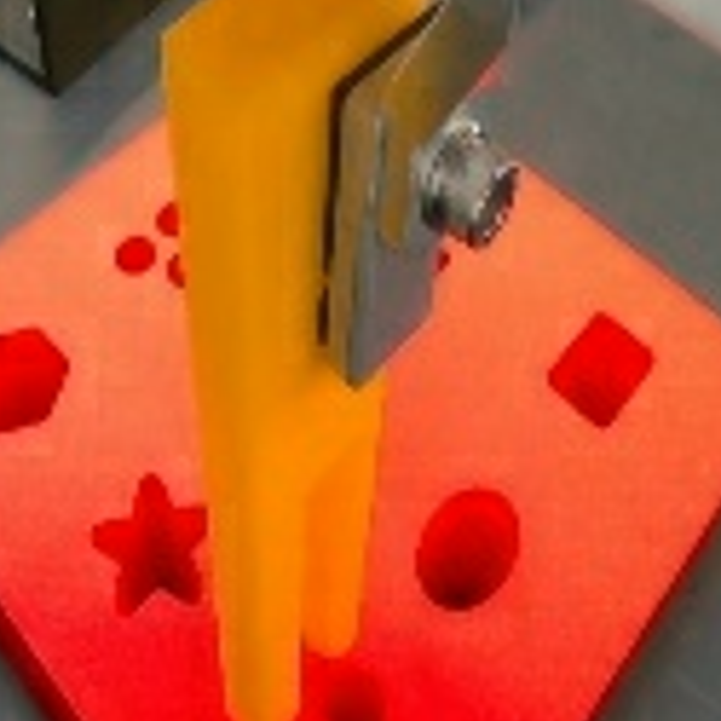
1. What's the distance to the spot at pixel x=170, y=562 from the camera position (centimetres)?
28.6 centimetres
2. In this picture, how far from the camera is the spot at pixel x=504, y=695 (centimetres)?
25.0 centimetres
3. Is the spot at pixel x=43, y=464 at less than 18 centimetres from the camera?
No
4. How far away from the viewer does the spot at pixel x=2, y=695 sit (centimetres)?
28.6 centimetres
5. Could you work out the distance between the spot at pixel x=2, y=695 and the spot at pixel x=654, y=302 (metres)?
0.247 metres
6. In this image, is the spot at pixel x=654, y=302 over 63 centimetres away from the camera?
No
